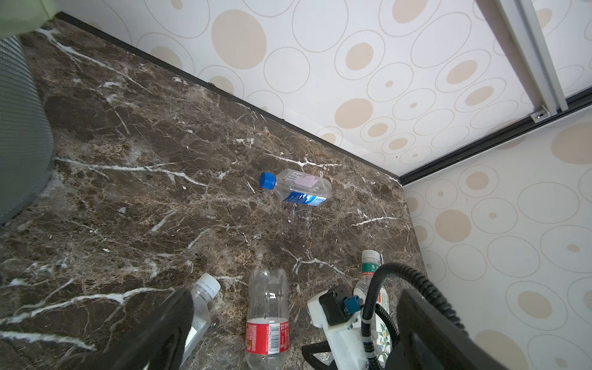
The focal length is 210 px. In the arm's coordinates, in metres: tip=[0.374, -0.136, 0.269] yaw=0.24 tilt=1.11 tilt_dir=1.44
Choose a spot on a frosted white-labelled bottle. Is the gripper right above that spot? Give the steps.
Frosted white-labelled bottle: pixel (202, 297)
Spot straight below the gripper: (179, 311)
Offset right in the picture ≈ 0.016 m
Offset up in the picture ≈ 0.015 m
Picture right, in the arm's axes = (cos(yaw), sin(yaw)) = (cos(0.24), sin(0.24)) = (0.971, 0.238)
Picture up, in the arm's axes = (-sin(yaw), cos(yaw)) = (-0.238, 0.971)
Move = offset right * picture right + offset up * picture up = 0.016 * (0.971, 0.238) + 0.015 * (-0.238, 0.971) = (0.012, 0.018) m
New position = tip + move = (0.374, -0.136) + (0.012, 0.018) = (0.386, -0.118) m
Length of the move = sqrt(0.012^2 + 0.018^2) = 0.022 m
Lined up (within 0.02 m)? 0.022 >= 0.02, so no
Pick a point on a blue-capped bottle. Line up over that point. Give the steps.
Blue-capped bottle: pixel (298, 189)
Spot straight below the gripper: (179, 311)
Offset right in the picture ≈ 0.158 m
Offset up in the picture ≈ 0.195 m
Picture right, in the arm's axes = (cos(yaw), sin(yaw)) = (cos(0.24), sin(0.24)) = (0.971, 0.238)
Picture up, in the arm's axes = (-sin(yaw), cos(yaw)) = (-0.238, 0.971)
Move = offset right * picture right + offset up * picture up = 0.158 * (0.971, 0.238) + 0.195 * (-0.238, 0.971) = (0.107, 0.227) m
New position = tip + move = (0.374, -0.136) + (0.107, 0.227) = (0.481, 0.091) m
Length of the move = sqrt(0.107^2 + 0.227^2) = 0.251 m
Lined up before the move (within 0.02 m)? 0.251 >= 0.02, so no
